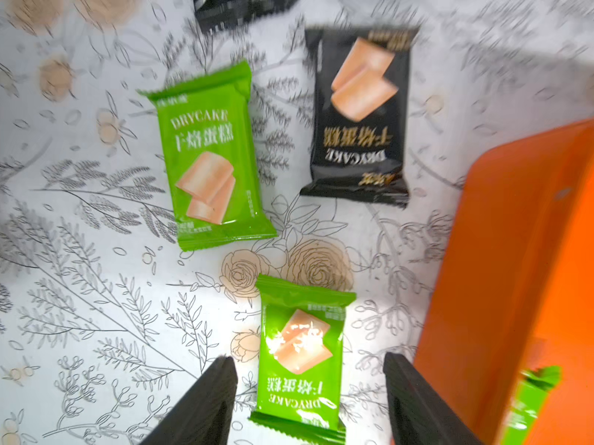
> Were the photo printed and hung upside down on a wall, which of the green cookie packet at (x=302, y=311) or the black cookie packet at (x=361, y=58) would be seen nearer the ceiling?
the green cookie packet
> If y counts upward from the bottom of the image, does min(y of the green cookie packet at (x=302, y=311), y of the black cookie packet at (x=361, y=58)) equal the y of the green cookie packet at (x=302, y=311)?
yes
